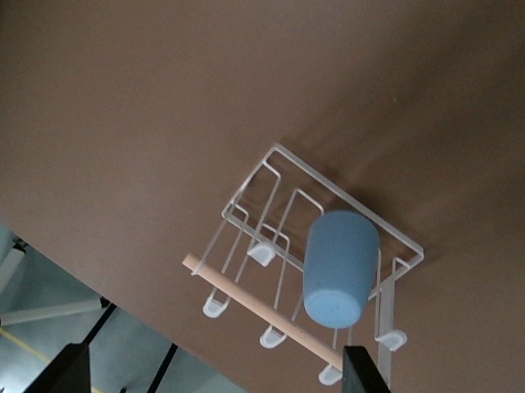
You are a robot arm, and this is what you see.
To center the gripper on the pale wooden rod at (259, 305), go left or right? Use a full sentence.
Answer: The pale wooden rod at (259, 305) lies to the gripper's right.
how far left or right do the fingers have to go to be in line with the light-blue cup at (339, 269)
Report lengths in centimetres. Use a full sentence.
Answer: The lateral offset of the light-blue cup at (339, 269) from the gripper fingertips is 9.7 centimeters to the right.
How much farther forward along the approach axis is the pale wooden rod at (259, 305) than the fingertips (centimetres)? Use a full sentence.
Answer: Along the tool axis, the pale wooden rod at (259, 305) sits beyond the tool tip by 23.1 centimeters.
How far ahead of the fingertips, along the approach axis, is the light-blue cup at (339, 269) (centimetres)? Use a full sentence.
Answer: The remaining forward travel before the fingers are even with the light-blue cup at (339, 269) is 23.2 centimeters.
